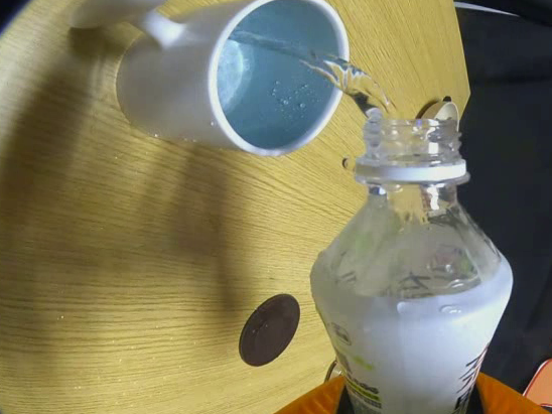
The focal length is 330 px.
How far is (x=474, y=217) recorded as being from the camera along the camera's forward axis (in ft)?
2.00

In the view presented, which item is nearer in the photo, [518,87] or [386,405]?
[386,405]

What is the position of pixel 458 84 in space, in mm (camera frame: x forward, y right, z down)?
(623, 381, -338)

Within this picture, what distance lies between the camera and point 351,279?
0.08m

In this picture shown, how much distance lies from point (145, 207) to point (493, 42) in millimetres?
973

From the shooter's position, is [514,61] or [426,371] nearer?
[426,371]

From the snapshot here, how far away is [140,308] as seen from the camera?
0.22m

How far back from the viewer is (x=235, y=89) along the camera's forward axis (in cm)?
19.6

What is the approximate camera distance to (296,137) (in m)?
0.15

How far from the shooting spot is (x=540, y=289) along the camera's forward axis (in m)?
0.47

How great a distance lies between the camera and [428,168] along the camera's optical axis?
0.239 ft

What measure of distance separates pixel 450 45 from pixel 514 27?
0.43 m

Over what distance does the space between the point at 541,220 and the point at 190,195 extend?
663mm

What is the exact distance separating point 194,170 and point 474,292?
0.659ft

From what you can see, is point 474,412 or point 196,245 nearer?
point 474,412

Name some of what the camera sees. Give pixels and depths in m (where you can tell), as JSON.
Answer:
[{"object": "small dark round coaster", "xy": [268, 329], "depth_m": 0.376}, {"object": "round wooden table", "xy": [93, 265]}, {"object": "white cup", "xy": [233, 74], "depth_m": 0.192}, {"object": "thin clear stream", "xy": [339, 71]}, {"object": "bottle", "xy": [408, 315], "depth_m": 0.067}]

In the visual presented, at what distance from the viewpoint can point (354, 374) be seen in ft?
0.29

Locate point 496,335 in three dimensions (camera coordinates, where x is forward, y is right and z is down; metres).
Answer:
(0.496, 0.414, 0.297)
